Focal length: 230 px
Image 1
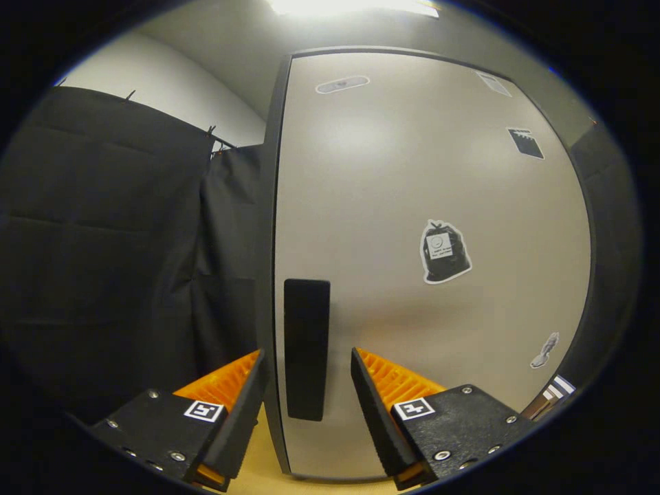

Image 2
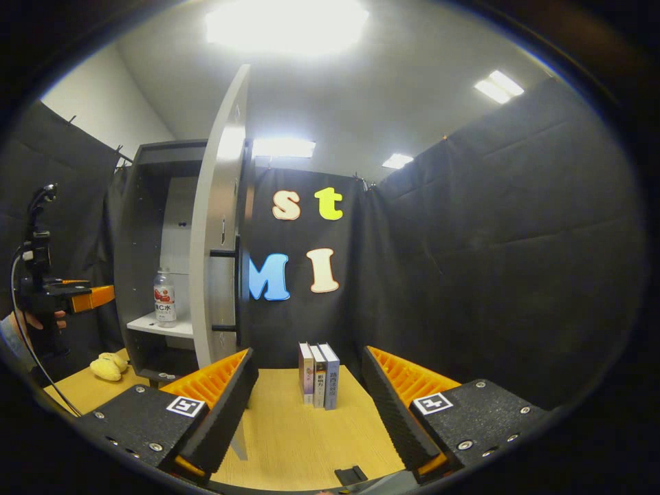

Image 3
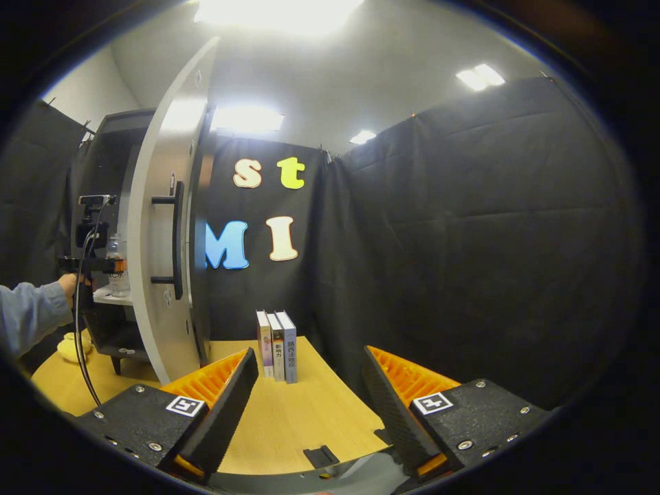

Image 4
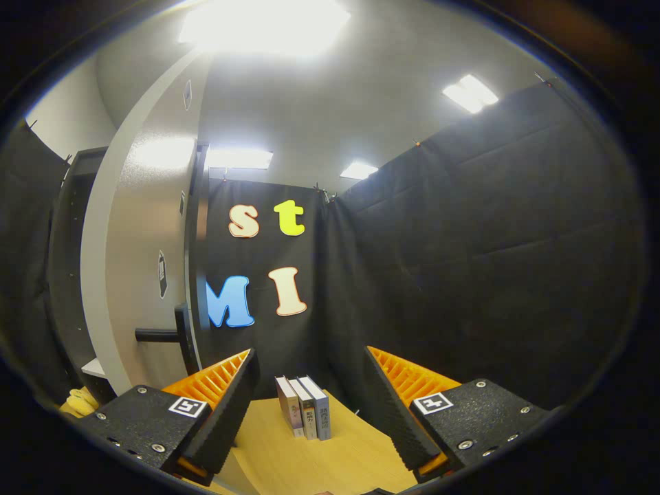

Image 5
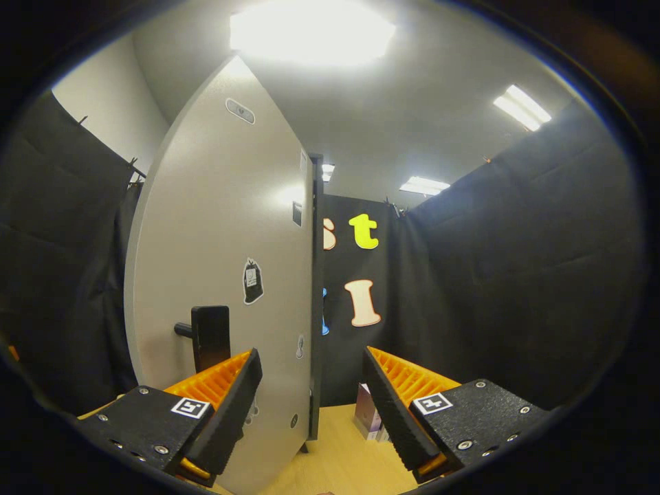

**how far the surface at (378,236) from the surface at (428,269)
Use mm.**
439

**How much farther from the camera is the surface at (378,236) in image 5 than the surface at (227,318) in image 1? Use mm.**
1076

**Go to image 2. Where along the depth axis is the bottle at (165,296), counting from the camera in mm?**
483

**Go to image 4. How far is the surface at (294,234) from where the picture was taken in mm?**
1358

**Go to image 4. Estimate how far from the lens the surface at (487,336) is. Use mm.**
546

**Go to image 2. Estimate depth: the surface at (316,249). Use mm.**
1376

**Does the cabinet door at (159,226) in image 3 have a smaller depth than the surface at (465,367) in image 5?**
Yes

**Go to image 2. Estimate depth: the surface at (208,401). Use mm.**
68

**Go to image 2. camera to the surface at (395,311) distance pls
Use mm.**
1074

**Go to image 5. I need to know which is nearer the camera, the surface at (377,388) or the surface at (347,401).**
surface at (377,388)

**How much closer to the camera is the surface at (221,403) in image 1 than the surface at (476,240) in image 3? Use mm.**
544

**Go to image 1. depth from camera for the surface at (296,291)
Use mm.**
146

